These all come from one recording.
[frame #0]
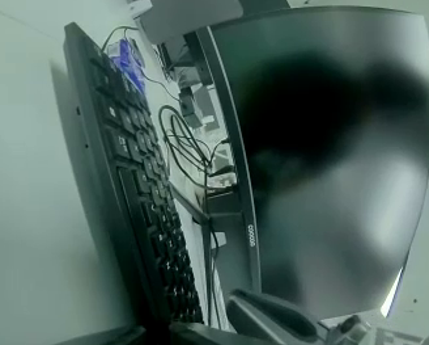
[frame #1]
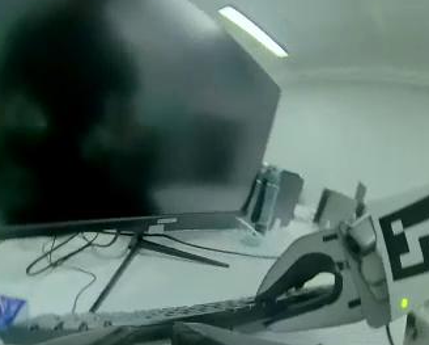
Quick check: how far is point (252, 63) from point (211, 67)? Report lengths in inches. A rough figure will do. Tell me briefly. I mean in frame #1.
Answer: The distance of point (252, 63) from point (211, 67) is about 6 inches.
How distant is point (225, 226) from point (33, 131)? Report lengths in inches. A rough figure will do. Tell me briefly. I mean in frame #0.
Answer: Straight-line distance, point (33, 131) to point (225, 226): 15 inches.
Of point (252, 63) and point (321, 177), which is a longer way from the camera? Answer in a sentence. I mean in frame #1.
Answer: Of point (252, 63) and point (321, 177), the more remote from the camera is point (321, 177).
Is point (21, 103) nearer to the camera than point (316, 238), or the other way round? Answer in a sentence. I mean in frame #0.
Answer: Comparing point (316, 238) with point (21, 103), the nearer to the camera is point (21, 103).
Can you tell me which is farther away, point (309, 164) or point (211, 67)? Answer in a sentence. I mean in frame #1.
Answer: Of point (309, 164) and point (211, 67), the camera is farther from point (309, 164).
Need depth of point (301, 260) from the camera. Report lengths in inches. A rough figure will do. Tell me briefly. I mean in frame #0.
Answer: Along the camera's viewing axis, point (301, 260) is 14 inches out.
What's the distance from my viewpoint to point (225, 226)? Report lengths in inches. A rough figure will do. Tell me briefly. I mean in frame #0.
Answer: In camera coordinates, point (225, 226) has a depth of 17 inches.
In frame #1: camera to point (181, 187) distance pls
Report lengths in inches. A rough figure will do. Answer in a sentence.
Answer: As far as I can tell, point (181, 187) is 14 inches from the camera.
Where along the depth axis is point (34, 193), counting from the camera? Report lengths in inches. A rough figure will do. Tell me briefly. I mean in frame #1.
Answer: The distance between the lens and point (34, 193) is 6 inches.
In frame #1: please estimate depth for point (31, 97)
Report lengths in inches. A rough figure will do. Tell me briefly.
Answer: Point (31, 97) appears at a camera distance of 6 inches.
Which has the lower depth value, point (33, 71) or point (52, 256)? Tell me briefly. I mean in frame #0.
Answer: Depth-wise, of point (33, 71) and point (52, 256), the nearer is point (52, 256).
